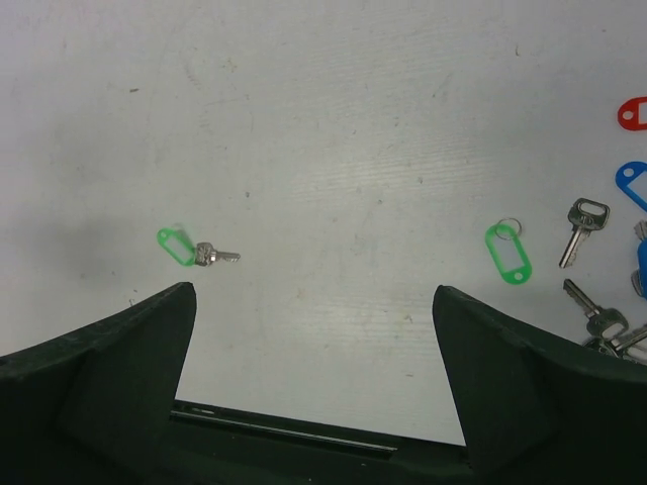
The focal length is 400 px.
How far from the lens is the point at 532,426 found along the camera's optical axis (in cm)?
8.1

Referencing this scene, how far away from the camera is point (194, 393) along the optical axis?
1.410ft

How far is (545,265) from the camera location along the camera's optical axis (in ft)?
0.968

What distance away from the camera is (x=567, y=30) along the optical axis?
0.279 metres

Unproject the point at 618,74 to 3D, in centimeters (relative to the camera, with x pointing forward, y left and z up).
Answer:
(27.0, -20.4, 11.5)

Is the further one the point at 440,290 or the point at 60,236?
the point at 60,236

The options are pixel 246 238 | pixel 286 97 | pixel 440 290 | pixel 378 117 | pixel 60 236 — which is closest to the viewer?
pixel 440 290

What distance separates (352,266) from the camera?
0.351 meters

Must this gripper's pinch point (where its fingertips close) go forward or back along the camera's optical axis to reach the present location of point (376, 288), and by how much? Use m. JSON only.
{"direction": "forward", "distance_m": 0.196}

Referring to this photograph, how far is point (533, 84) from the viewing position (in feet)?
0.950

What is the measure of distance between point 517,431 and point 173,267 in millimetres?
396

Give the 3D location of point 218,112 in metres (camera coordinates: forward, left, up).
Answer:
(0.392, 0.101, 0.127)

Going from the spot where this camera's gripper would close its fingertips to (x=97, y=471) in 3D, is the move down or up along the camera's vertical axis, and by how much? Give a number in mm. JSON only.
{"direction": "down", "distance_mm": 30}

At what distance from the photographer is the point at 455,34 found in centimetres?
30.7

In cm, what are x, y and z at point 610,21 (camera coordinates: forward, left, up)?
(27.0, -19.8, 15.0)

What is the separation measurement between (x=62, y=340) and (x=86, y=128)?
0.457 metres

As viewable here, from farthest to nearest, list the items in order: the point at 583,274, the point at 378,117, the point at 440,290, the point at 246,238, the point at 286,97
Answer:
the point at 246,238 > the point at 286,97 > the point at 378,117 > the point at 583,274 > the point at 440,290

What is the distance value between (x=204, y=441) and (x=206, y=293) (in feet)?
0.536

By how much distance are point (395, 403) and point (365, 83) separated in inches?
10.91

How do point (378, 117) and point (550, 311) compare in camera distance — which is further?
point (378, 117)

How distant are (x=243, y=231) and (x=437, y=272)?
187 mm

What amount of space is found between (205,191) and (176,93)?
108 millimetres

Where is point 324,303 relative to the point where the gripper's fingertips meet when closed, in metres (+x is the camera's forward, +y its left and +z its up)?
(0.215, -0.005, -0.038)

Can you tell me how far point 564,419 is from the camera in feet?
0.231

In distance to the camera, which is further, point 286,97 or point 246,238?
point 246,238

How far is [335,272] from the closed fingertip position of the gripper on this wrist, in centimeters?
21.0

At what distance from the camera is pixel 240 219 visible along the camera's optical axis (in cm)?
39.1
